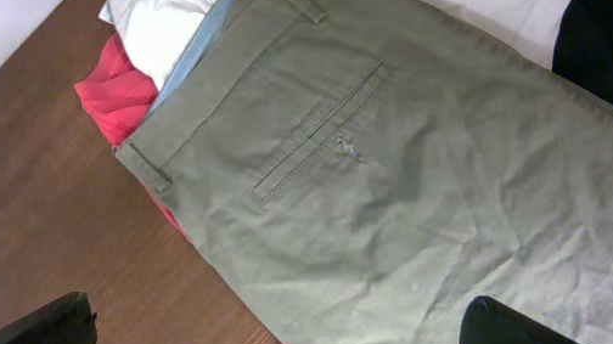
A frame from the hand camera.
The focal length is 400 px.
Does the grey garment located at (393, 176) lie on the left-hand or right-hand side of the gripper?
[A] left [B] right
[B] right
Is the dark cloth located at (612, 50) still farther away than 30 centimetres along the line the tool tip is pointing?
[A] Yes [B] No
[B] No
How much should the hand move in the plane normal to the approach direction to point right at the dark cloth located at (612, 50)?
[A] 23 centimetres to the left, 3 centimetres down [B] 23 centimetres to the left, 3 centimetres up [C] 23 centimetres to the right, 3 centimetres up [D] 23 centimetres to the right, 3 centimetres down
[C] 23 centimetres to the right, 3 centimetres up
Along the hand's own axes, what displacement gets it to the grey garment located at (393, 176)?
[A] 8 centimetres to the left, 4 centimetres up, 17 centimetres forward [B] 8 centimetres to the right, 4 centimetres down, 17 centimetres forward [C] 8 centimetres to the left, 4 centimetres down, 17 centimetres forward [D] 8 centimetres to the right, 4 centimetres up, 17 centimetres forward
[B] 8 centimetres to the right, 4 centimetres down, 17 centimetres forward
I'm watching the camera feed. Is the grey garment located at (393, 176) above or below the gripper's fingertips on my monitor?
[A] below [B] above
[B] above
